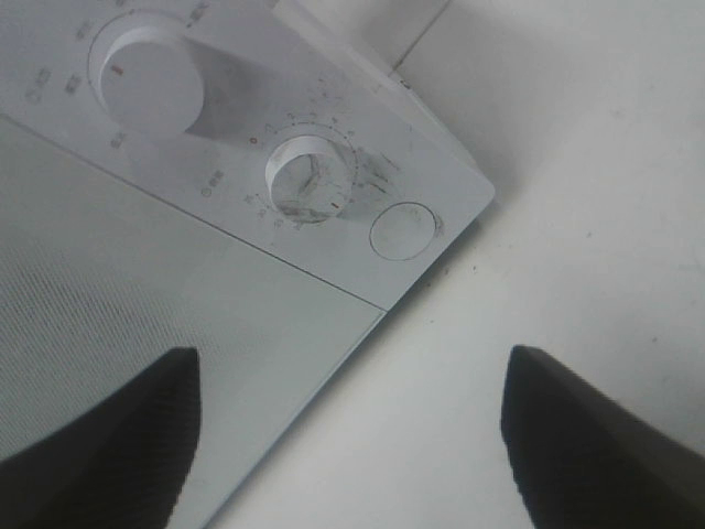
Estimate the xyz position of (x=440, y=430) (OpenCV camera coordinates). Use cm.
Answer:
(4.3, 9.1, 27.0)

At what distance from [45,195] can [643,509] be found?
23.8cm

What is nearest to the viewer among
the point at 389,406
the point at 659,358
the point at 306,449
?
the point at 659,358

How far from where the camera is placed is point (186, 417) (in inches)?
4.28

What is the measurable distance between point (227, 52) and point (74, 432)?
16.9cm

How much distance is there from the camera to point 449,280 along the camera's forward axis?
31.0 centimetres

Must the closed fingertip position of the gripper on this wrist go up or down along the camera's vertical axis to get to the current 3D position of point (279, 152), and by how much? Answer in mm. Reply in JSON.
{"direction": "up", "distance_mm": 71}

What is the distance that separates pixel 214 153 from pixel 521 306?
15.8cm

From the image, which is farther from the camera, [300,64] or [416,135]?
[416,135]

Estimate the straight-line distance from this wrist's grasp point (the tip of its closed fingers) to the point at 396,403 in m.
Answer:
0.193

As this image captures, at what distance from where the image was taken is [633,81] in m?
0.271

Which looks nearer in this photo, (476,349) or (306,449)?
(476,349)

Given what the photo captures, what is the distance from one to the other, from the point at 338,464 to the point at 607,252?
0.622ft

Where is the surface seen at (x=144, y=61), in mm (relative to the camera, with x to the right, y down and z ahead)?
(-74, -65, 197)

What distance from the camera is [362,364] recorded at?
34.0 cm

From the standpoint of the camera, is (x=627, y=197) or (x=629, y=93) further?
(x=629, y=93)

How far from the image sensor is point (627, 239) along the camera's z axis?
234 millimetres

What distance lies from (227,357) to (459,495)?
0.460 ft

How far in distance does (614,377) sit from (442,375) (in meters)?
0.091

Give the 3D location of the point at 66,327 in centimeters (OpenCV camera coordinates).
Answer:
(-14.1, 4.1, 27.3)

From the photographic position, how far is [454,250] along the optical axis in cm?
31.9

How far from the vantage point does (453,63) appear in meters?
0.417

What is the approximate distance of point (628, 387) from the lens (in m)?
0.207

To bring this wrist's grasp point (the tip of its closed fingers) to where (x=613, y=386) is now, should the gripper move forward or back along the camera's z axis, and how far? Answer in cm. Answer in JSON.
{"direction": "forward", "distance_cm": 9.1}

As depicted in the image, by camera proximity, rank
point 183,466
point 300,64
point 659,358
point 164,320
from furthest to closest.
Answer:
1. point 164,320
2. point 300,64
3. point 659,358
4. point 183,466

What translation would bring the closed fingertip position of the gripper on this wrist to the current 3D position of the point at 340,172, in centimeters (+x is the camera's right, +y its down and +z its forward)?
(-0.5, -6.2, 11.7)

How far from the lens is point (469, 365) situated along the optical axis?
27.2 centimetres
